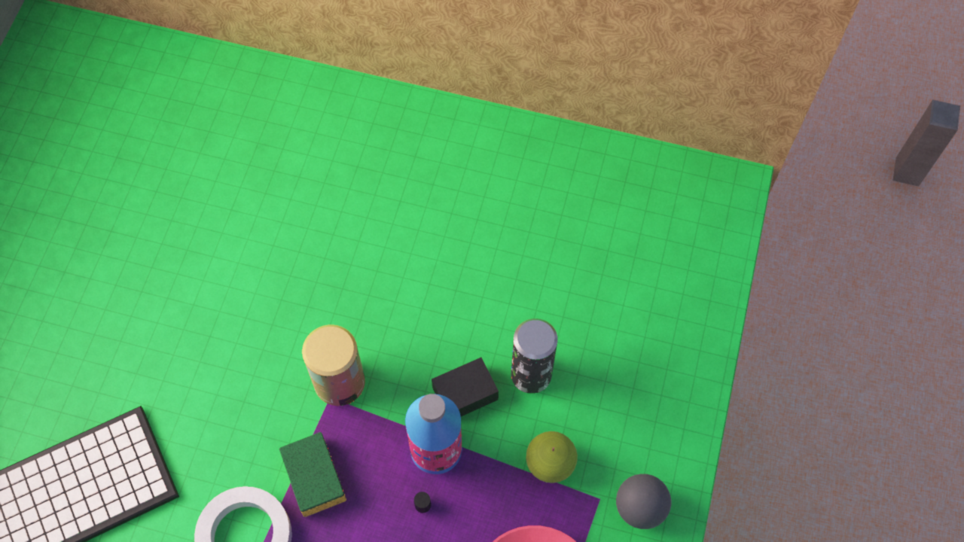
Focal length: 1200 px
For the point at (x=483, y=101) and the bottle at (x=434, y=433), whose distance to the camera is larger?
The point at (x=483, y=101)
Is it the case that the point at (x=1, y=43) lies farther from the camera than the cap at (x=422, y=502)?
Yes
Looking at this photo, what's the depth of the block at (x=467, y=386) in meters?
1.5m
Tell me how far into the scene the point at (x=73, y=441) sits, measured from the camera. I need it in meters.
1.5m
If you measured straight from the cap at (x=422, y=502) to the point at (x=73, y=441) with a ruler, what would you get in meters?
0.4m
What is the depth value of the point at (x=409, y=315) in meters?
1.6m
Please report the distance between the lens and the sponge at (x=312, y=474). I need it in meters.
1.5m
